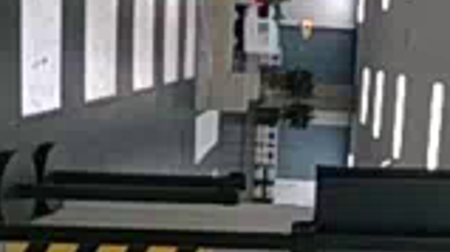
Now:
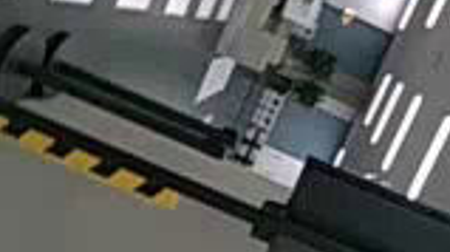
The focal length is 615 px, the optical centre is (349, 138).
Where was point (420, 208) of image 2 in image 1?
[441, 173]
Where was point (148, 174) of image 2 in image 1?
[175, 242]
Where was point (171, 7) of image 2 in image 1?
[137, 82]
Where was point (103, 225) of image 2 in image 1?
out of view
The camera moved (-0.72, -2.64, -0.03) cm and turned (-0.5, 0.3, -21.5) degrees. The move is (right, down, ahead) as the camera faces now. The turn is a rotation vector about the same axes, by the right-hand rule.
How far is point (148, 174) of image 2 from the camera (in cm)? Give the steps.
In image 1: (175, 242)
Lens distortion: small
Without the rotation = (175, 242) rotated by (0.5, -0.3, 21.5) degrees = (147, 165)
Shift in y = 165 - 174 = -9 px, too small to triangulate
Estimated depth ≈ 163.2 cm
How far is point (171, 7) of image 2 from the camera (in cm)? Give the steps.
In image 1: (137, 82)
Lens distortion: small
Without the rotation = (137, 82) rotated by (0.5, -0.3, 21.5) degrees = (170, 2)
Shift in y = 2 - 7 = -5 px, too small to triangulate
Estimated depth ≈ 408.6 cm
